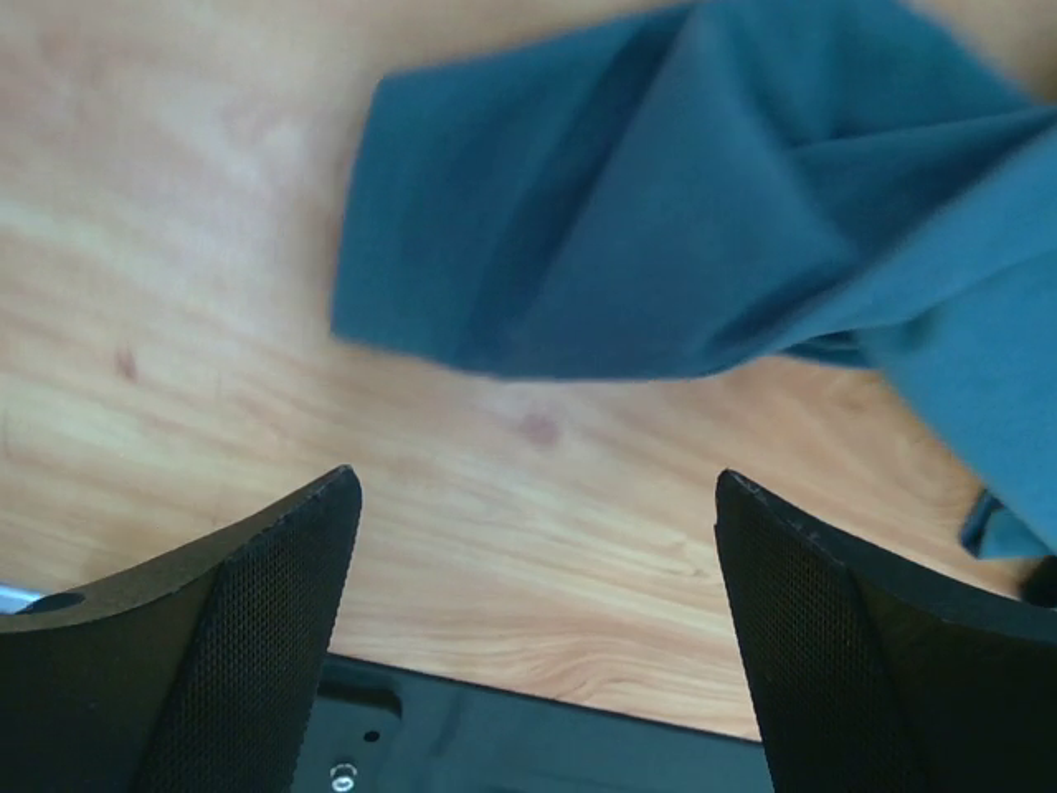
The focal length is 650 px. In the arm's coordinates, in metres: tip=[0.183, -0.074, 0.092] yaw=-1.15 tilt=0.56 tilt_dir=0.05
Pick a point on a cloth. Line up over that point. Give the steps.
Cloth: pixel (684, 190)
Where the gripper would land: (487, 387)
Gap right in the picture ≈ 0.045 m
Gap up in the picture ≈ 0.065 m
Picture right, in the arm's axes = (cos(yaw), sin(yaw)) = (cos(-1.15), sin(-1.15)) = (0.408, -0.913)
Picture up, in the arm's axes = (-sin(yaw), cos(yaw)) = (0.913, 0.408)
Move = gap right * picture right + gap up * picture up = 0.045 * (0.408, -0.913) + 0.065 * (0.913, 0.408) = (0.078, -0.015) m
Target = tip + move = (0.183, -0.074) + (0.078, -0.015) = (0.261, -0.089) m
Length of the move = sqrt(0.078^2 + (-0.015)^2) = 0.079 m
Lined up to begin with (within 0.02 m)? 0.079 >= 0.02, so no
